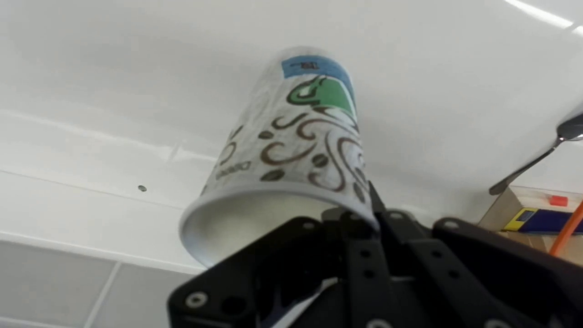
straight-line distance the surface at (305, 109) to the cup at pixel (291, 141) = 2.4 cm
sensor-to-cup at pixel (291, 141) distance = 13.4 cm
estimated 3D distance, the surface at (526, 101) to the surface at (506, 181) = 13.7 cm
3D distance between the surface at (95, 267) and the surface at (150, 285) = 8.2 cm
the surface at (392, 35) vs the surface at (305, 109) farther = the surface at (392, 35)
